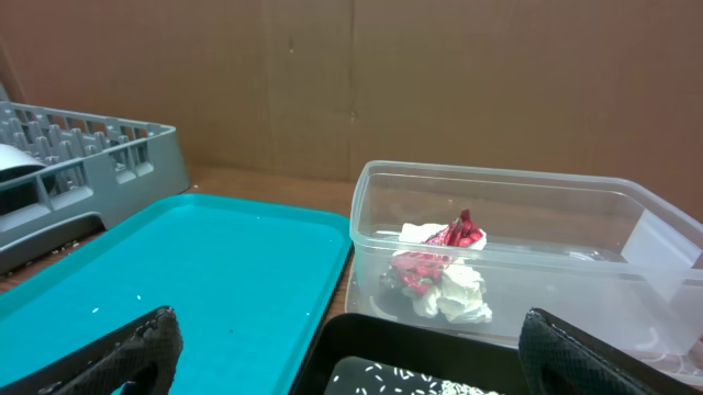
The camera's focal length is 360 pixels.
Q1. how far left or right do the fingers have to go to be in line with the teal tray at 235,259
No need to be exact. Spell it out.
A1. left one hundred thirty-five millimetres

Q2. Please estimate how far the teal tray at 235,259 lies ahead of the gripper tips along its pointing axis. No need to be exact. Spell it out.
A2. two hundred seventy-nine millimetres

